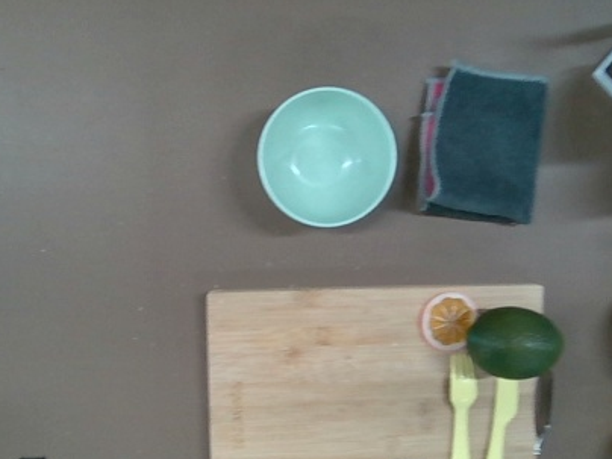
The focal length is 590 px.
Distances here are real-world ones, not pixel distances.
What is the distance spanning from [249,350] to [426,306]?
6.90 inches

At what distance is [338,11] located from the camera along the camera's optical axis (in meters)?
0.562

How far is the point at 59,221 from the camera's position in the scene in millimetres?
538

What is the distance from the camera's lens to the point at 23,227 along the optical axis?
53.4 centimetres

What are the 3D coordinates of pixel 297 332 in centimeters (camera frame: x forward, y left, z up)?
(55.9, 0.9, -9.9)

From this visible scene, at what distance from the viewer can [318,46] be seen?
0.561 m

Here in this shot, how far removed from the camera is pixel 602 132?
1.968 ft

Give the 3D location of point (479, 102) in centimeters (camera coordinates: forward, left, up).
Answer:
(56.4, -16.0, 11.8)

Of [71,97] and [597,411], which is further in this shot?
[597,411]

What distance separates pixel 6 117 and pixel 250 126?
0.226 meters

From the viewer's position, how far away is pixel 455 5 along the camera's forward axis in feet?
1.888

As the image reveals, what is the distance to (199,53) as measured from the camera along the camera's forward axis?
548mm

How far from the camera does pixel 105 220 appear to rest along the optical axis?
544 mm

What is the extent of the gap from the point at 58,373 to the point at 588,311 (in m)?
0.532

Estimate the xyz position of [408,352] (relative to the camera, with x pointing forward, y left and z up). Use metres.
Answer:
(0.571, -0.098, -0.120)

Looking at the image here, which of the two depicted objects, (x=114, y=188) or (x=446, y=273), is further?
(x=446, y=273)

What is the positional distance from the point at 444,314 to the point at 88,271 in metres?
0.344

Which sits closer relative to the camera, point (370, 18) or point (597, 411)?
point (370, 18)

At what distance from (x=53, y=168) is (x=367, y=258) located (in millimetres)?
310

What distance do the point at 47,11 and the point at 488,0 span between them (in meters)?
0.411

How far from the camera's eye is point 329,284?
57.4 centimetres
